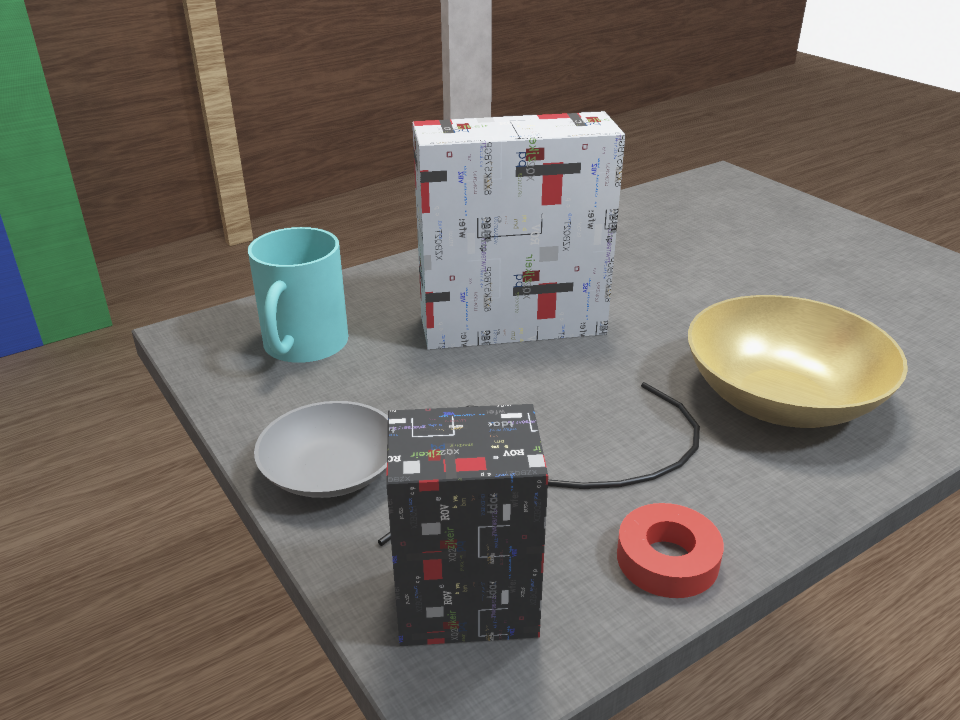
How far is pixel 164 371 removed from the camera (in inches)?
30.12

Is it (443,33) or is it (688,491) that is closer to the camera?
(688,491)

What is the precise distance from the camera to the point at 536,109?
4007 millimetres

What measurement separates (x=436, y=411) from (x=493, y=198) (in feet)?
0.92

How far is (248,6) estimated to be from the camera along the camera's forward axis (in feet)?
9.70

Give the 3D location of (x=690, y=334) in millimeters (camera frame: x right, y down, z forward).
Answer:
(174, -21, 718)

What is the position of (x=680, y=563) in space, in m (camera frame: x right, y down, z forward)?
(0.127, 0.129, 0.548)

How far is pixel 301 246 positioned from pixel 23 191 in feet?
6.25

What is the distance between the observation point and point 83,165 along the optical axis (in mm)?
2836

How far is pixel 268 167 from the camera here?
326.4cm

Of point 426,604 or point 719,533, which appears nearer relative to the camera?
point 426,604

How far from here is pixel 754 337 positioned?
0.77 m

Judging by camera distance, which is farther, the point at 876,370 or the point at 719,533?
the point at 876,370

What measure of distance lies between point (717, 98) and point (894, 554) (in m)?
3.30

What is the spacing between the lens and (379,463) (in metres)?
0.65

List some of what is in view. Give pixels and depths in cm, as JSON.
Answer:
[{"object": "mug", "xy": [299, 293], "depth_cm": 73.9}]

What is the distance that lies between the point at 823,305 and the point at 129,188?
2719mm

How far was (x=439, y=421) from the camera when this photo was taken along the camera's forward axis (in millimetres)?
491
